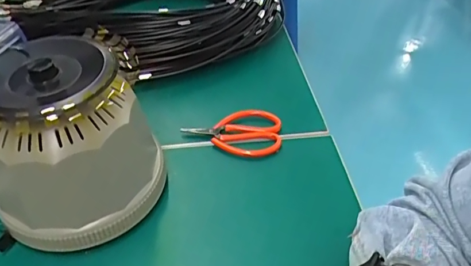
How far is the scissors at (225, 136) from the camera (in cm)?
47.5
